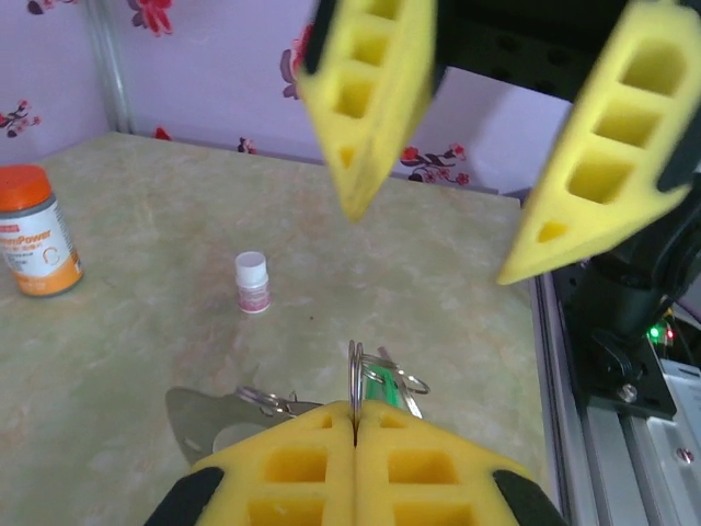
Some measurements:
the point at (110, 392) further than 0.6 metres from cam
(yes/no)
No.
Pick the farther one: the point at (231, 88) or the point at (92, 406).
The point at (231, 88).
Compared with the point at (115, 448), is the point at (22, 284) closer to the camera? (yes/no)
No.
By what amount is the point at (378, 226) deeper than the point at (636, 44)?
~0.450 metres.
